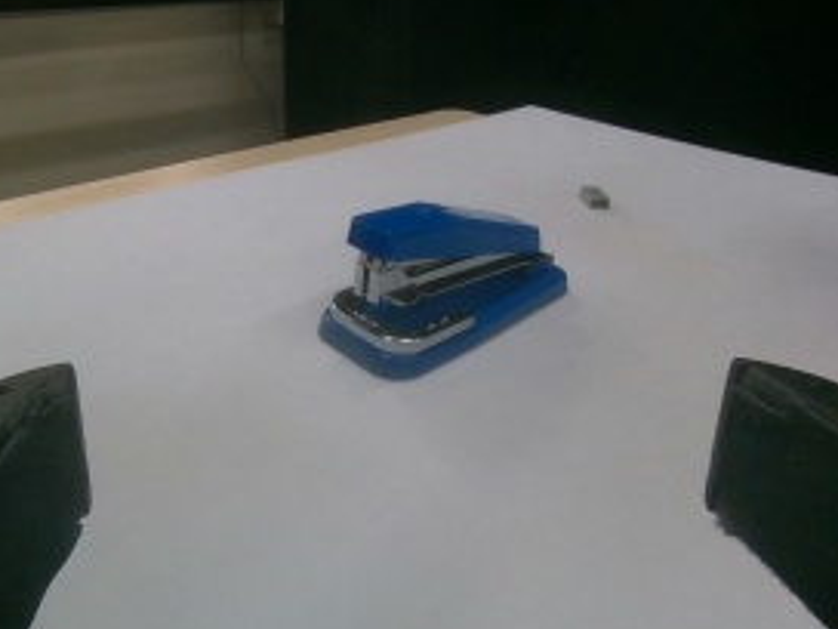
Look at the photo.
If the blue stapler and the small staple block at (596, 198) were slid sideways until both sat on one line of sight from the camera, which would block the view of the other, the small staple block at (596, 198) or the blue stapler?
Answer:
the blue stapler
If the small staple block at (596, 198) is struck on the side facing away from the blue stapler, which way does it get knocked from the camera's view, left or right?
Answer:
left
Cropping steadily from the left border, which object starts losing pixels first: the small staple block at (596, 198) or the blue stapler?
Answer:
the blue stapler
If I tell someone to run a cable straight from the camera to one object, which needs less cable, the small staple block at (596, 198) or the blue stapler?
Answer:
the blue stapler
